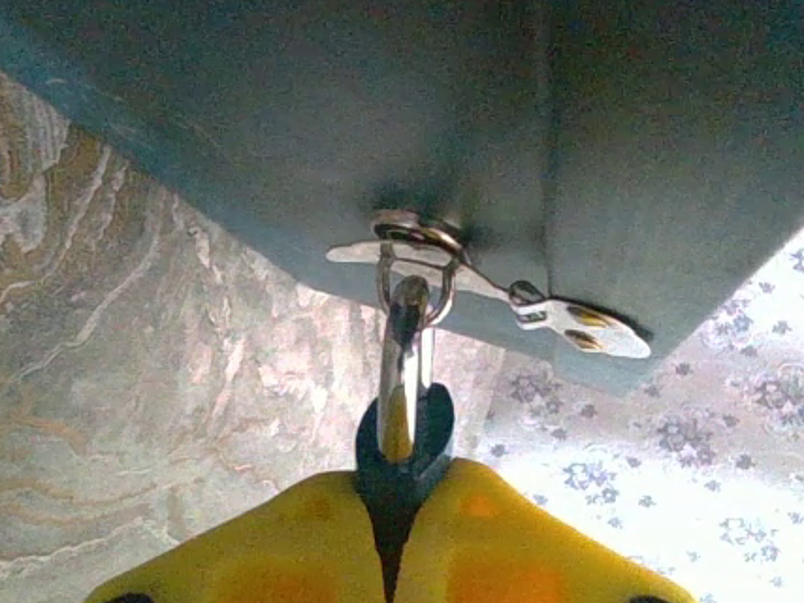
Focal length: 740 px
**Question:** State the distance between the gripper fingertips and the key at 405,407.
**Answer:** 1.8cm

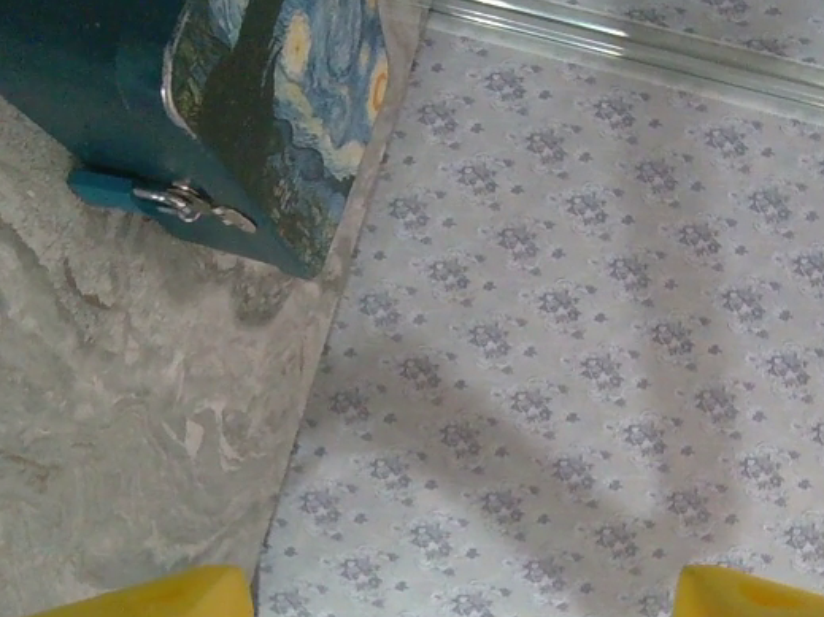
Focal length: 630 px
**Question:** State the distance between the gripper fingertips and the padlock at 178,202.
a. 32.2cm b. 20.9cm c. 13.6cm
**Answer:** b

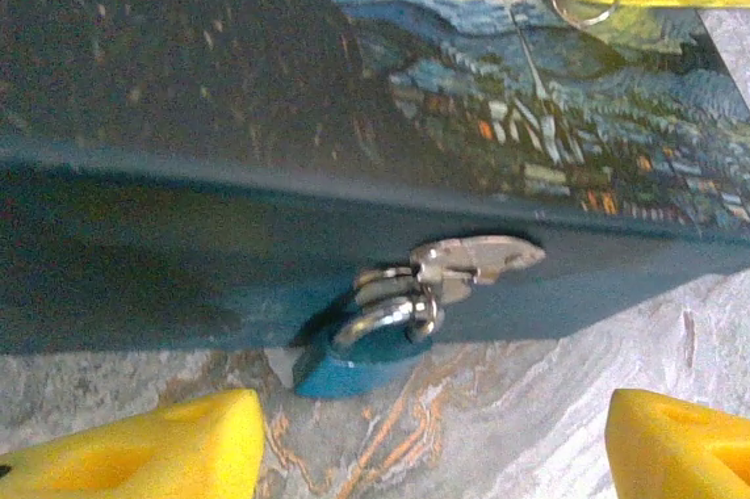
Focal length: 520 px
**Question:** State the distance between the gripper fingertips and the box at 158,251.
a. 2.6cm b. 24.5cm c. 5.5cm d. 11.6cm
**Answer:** c

